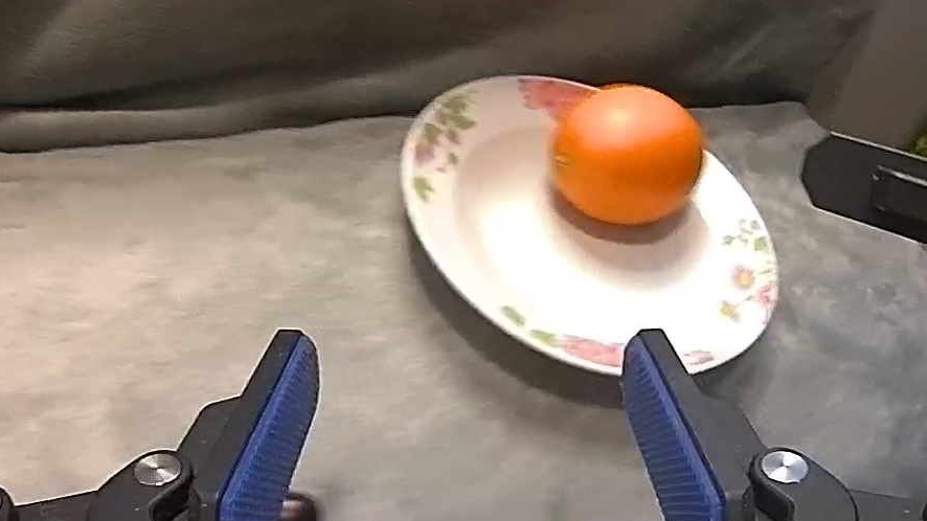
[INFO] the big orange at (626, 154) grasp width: 2.7 inches
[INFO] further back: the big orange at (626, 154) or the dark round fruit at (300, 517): the big orange
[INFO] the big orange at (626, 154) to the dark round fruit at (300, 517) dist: 7.5 inches
